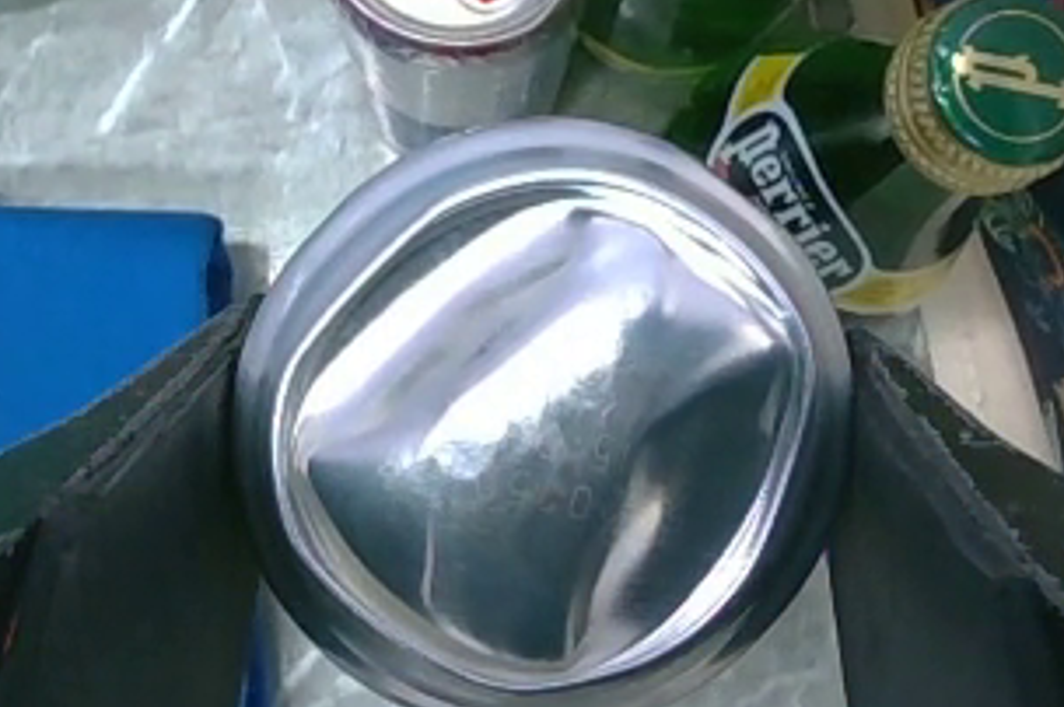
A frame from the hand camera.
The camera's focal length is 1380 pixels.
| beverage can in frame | yes |
